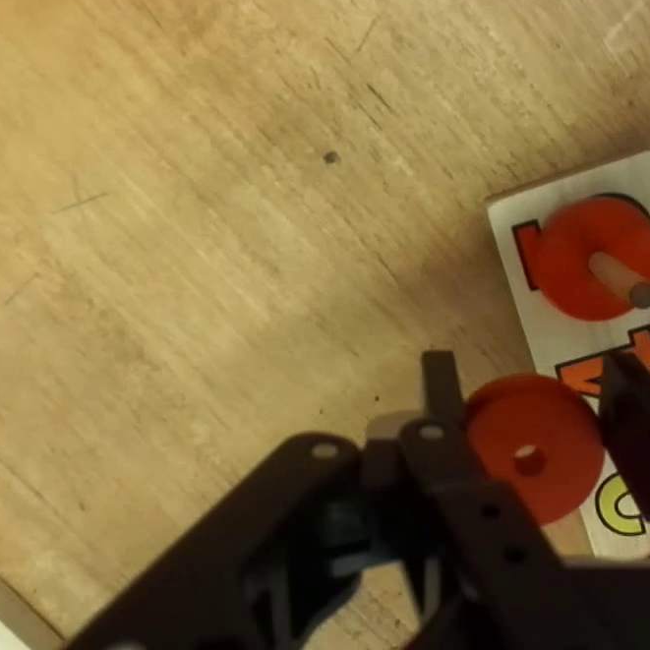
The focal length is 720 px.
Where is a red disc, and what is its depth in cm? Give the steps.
Position in the image: (601, 223)
Edges: (551, 302), (643, 211)
Size in pixels = √((643 - 551)² + (302 - 211)²) = 129 px
True size ≈ 3.8 cm
Distance = focal length · true size / size in pixels = 720 · 3.8 / 129 = 21.2 cm
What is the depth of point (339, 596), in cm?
12.0
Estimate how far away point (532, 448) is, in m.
0.165
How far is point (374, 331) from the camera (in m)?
0.242
